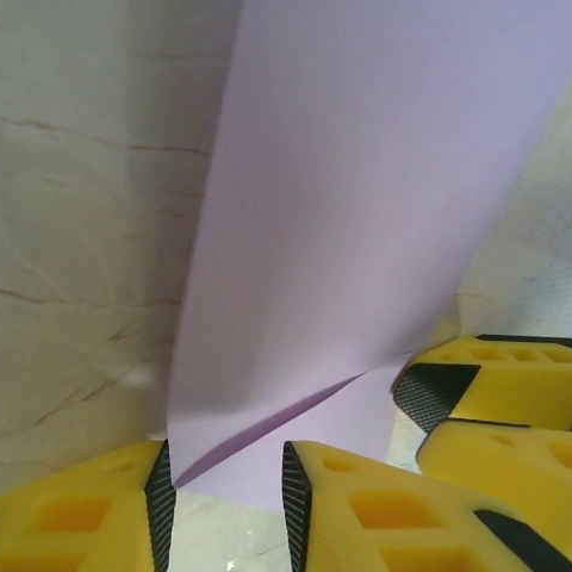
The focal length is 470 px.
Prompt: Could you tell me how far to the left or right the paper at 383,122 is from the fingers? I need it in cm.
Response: The lateral offset of the paper at 383,122 from the gripper fingertips is 3.0 cm right.

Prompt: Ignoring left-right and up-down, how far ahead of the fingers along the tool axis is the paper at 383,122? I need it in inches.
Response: Counting only the direction the gripper points, the paper at 383,122 is ahead of the jaw tips by 1.0 in.

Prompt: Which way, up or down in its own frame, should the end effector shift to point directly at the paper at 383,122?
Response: In the gripper frame, pointing straight at the paper at 383,122 requires the gripper to move up.

